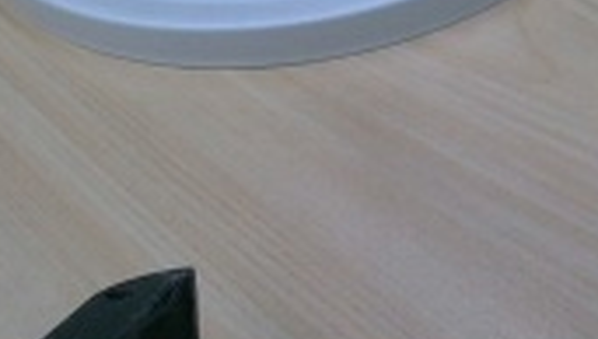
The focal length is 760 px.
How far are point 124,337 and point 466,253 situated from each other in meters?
0.09

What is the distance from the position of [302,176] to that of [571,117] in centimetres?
6.2

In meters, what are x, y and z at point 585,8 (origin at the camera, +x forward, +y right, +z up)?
(0.189, 0.073, 0.041)

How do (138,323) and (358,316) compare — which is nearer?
(138,323)

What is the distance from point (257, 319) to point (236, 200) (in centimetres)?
3.1

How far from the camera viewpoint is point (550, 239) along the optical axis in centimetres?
14.8

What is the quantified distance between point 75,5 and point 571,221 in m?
0.14

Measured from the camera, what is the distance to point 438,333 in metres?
0.14

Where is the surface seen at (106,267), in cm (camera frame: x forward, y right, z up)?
(16.6, -3.9, -2.1)

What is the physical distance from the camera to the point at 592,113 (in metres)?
0.17

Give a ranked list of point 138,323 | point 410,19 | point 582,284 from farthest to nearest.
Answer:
point 410,19
point 582,284
point 138,323

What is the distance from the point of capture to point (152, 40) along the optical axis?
0.655 ft

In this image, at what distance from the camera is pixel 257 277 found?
157mm

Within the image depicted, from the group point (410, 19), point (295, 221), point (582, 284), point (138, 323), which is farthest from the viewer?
point (410, 19)

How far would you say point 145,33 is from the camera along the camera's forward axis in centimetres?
19.9

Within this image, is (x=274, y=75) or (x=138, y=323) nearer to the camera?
(x=138, y=323)

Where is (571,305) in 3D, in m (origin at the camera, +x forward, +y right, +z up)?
(0.138, 0.052, -0.026)

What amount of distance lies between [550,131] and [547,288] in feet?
0.14

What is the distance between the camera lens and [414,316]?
0.470 feet

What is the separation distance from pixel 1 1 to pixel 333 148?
0.12 meters

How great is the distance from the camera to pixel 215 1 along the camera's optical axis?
20.1 cm

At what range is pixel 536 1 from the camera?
19.4 centimetres

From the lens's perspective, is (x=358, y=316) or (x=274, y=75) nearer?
(x=358, y=316)
